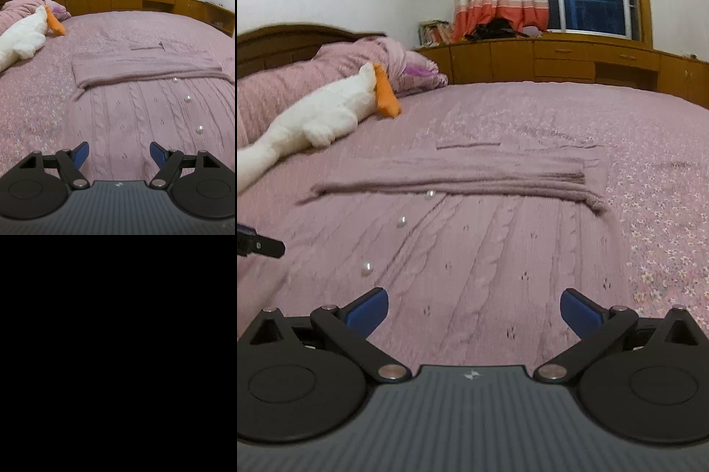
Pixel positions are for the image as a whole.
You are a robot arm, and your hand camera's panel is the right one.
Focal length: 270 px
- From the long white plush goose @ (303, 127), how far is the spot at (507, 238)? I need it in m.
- 0.736 m.
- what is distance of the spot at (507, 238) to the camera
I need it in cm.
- 25.5 cm.
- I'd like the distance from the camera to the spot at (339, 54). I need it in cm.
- 94.3 cm.
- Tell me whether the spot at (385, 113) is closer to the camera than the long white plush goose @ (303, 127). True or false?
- False.
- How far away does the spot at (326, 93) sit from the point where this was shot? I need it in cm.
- 71.2 cm.
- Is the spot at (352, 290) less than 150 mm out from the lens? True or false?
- False.
